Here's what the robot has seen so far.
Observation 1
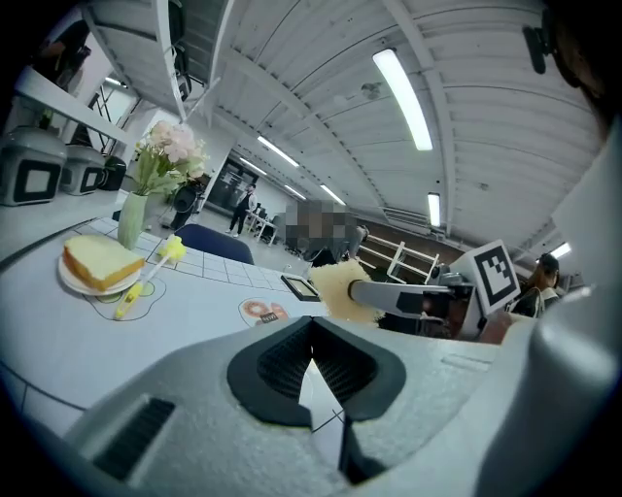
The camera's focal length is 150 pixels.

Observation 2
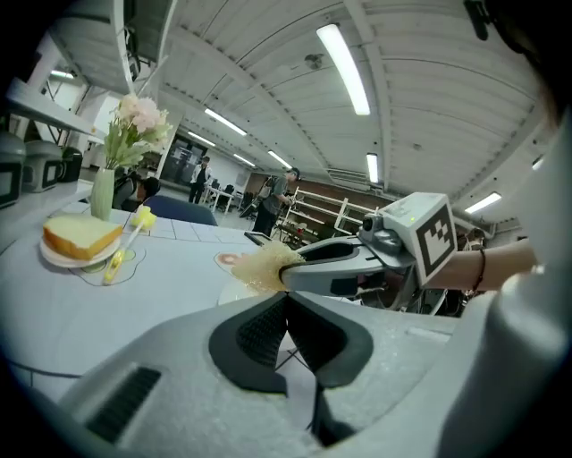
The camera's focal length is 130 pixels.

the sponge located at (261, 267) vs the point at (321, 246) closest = sponge located at (261, 267)
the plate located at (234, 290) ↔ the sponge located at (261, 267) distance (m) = 0.122
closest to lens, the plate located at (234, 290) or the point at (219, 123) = plate located at (234, 290)
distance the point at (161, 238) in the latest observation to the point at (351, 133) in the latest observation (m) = 3.264
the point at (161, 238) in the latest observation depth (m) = 0.263
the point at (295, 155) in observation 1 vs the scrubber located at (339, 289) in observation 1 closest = scrubber located at (339, 289) in observation 1
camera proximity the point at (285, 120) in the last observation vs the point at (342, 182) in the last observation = point at (285, 120) in the last observation
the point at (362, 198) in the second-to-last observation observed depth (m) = 4.341
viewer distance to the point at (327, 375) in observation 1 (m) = 0.083
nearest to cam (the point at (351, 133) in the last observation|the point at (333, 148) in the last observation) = point at (351, 133) in the last observation
